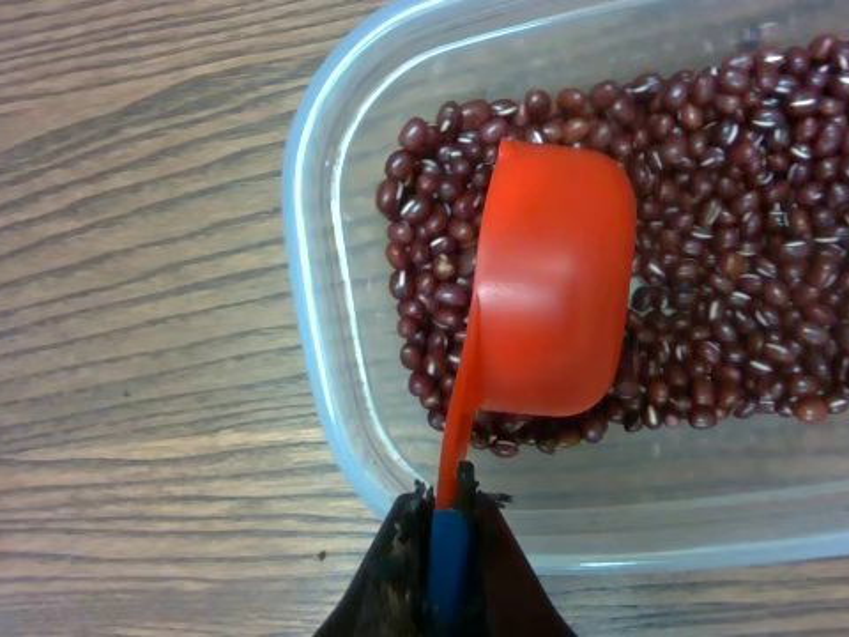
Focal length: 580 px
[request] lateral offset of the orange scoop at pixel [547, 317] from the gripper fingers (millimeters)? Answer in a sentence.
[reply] Centering the tool tip on the orange scoop at pixel [547, 317] calls for a sideways translation of 16 mm to the right.
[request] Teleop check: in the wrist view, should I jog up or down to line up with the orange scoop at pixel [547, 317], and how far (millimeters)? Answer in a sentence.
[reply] The tool-frame vertical offset from the gripper line to the orange scoop at pixel [547, 317] comes out to 27 mm up.
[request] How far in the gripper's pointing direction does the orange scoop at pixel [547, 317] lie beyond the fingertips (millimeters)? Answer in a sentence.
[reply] In the pointing direction, the distance still to close between the jaws and the orange scoop at pixel [547, 317] is 25 mm.
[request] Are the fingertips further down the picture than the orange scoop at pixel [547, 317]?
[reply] Yes.
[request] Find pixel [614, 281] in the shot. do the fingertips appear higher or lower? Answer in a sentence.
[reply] The fingertips are lower in the shot.
